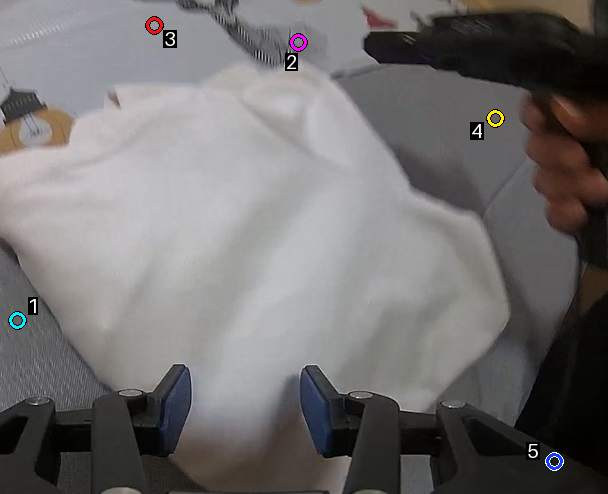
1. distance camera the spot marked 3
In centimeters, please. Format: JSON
{"value_cm": 32.2}
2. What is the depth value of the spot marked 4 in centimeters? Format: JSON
{"value_cm": 54.3}
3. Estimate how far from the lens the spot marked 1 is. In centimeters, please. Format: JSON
{"value_cm": 17.4}
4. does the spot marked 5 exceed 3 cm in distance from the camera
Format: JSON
{"value": true}
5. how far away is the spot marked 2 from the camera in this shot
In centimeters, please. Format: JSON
{"value_cm": 39.9}
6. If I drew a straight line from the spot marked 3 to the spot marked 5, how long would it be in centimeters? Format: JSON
{"value_cm": 39.1}
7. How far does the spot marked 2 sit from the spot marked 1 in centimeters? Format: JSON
{"value_cm": 36.0}
